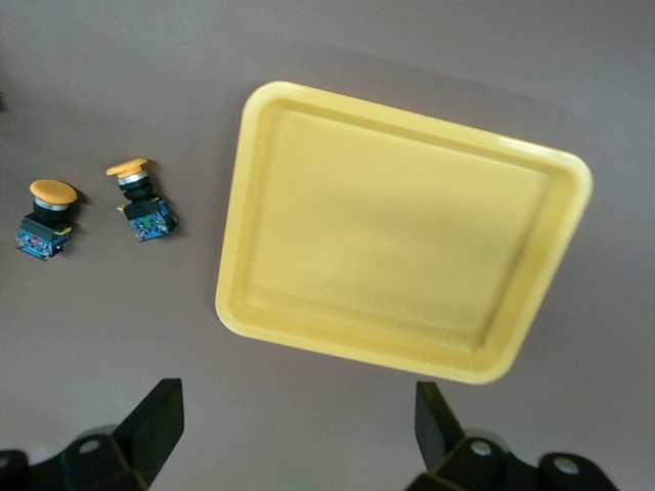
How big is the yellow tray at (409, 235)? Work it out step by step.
Real size ≈ 33.3 cm
Edges: (229, 200), (552, 279)
Size in pixels = sqrt((552 - 229)^2 + (279 - 200)^2) = 333 px
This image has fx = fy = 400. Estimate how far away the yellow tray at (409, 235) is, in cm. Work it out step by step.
Depth = focal length * real size / size in pixels = 400 * 33.3 / 333 = 40.0 cm
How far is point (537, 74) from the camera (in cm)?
36.3
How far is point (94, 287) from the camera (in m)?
0.452
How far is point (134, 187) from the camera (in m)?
0.381
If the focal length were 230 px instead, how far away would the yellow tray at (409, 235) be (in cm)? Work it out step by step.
Depth = focal length * real size / size in pixels = 230 * 33.3 / 333 = 23.0 cm
